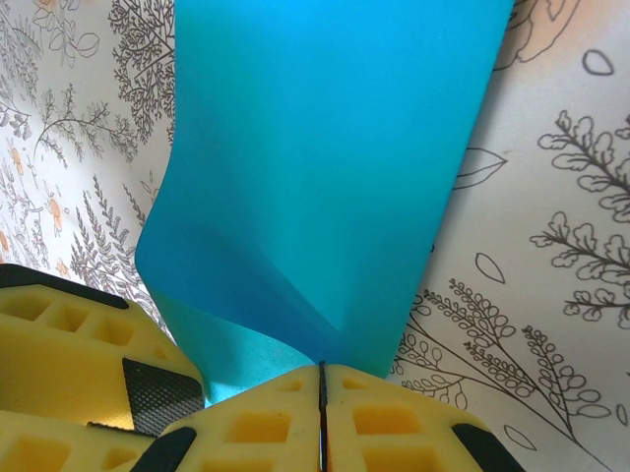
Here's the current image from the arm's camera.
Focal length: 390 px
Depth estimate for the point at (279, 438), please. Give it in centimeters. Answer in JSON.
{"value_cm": 7}
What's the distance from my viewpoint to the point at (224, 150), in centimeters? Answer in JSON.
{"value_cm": 11}
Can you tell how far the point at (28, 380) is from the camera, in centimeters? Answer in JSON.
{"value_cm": 10}
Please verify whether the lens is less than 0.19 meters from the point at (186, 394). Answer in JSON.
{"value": true}
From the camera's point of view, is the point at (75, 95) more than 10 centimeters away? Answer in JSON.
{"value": true}
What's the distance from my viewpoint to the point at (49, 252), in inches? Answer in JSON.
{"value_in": 10}
